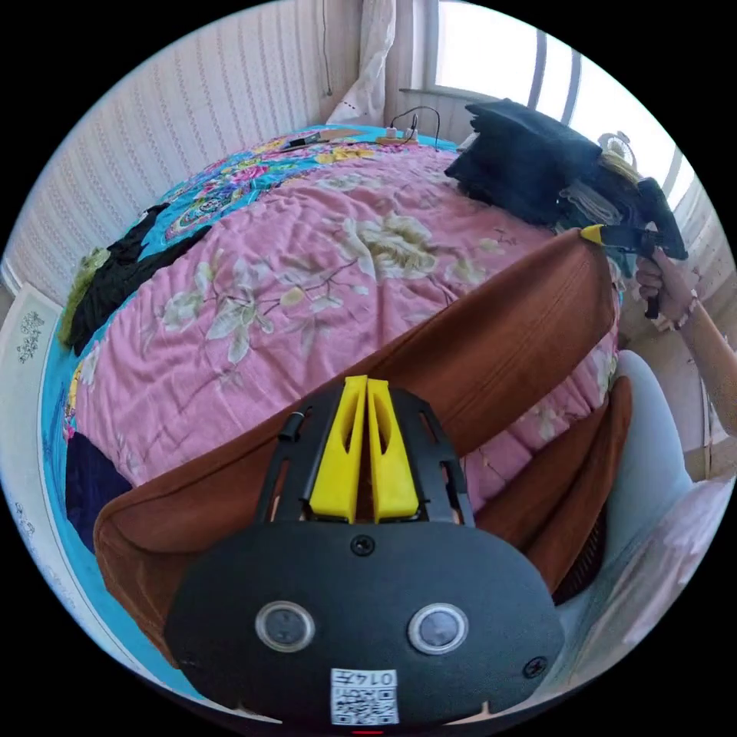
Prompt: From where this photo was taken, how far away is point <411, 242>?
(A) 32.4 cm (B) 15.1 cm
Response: (A)

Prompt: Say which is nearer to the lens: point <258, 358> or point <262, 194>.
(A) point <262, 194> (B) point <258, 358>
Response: (B)

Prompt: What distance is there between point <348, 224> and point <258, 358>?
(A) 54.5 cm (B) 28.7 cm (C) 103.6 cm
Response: (B)

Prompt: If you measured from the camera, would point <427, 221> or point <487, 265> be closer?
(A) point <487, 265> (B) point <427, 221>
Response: (A)

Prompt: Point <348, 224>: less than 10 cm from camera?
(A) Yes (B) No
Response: (B)

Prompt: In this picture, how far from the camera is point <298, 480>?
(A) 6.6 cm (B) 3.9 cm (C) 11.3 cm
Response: (A)

